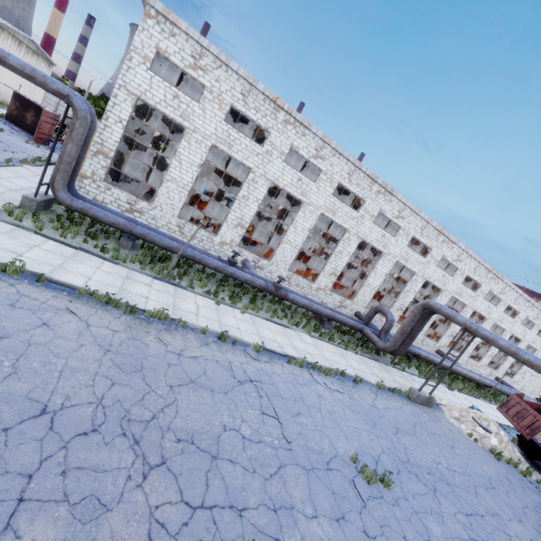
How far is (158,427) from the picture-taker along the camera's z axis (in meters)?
5.76

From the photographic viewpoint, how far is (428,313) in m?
17.2

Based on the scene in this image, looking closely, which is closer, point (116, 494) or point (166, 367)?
point (116, 494)

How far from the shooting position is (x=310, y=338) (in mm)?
15438

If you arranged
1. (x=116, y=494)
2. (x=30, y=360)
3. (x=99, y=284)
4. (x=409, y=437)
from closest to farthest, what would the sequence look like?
(x=116, y=494) < (x=30, y=360) < (x=99, y=284) < (x=409, y=437)

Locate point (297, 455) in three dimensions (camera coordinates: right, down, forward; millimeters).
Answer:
(696, 4828, 7070)

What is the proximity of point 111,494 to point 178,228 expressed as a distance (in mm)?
15474

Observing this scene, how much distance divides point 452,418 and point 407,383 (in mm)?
2785

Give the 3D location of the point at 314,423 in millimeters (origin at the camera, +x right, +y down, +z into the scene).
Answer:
(1418, 4901, 8641)

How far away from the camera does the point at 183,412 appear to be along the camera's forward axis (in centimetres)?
641

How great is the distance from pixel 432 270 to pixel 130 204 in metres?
26.0

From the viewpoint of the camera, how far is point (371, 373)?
1563cm

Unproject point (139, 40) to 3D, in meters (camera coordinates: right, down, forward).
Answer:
(-6.81, -12.02, 14.11)

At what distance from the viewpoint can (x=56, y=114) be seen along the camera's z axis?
24969mm

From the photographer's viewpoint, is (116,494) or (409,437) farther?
(409,437)

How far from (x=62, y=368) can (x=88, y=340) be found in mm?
1153

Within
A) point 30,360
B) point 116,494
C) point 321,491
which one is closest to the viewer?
point 116,494

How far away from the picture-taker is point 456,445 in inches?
502

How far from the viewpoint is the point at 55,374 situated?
18.5ft

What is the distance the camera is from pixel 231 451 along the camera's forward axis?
242 inches

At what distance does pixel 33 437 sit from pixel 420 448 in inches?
490

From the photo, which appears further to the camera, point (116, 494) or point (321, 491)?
point (321, 491)

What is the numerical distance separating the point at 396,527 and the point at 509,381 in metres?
43.8
